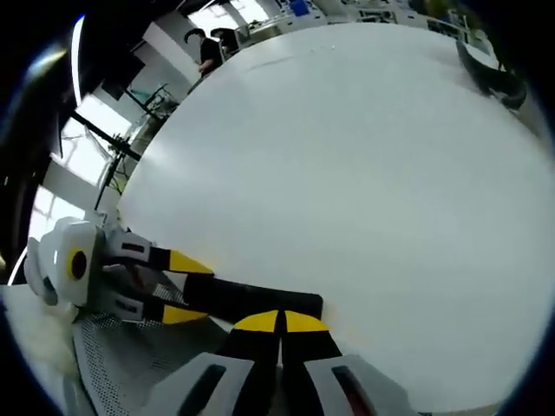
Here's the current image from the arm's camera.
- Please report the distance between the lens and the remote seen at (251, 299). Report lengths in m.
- 0.136 m
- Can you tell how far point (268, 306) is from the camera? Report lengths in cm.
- 13.0 cm
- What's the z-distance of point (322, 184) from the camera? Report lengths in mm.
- 164 mm
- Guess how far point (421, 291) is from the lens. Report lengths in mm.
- 95 mm
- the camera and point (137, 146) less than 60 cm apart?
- nope
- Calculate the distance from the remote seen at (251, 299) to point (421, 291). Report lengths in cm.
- 13.1 cm
